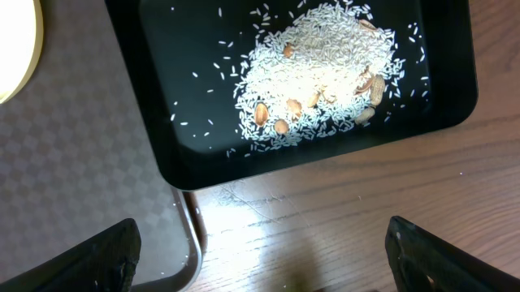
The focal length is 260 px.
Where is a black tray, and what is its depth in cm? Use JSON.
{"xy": [162, 122], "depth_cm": 24.3}
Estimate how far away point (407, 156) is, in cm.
26.5
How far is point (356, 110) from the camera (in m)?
0.252
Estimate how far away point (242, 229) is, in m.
0.275
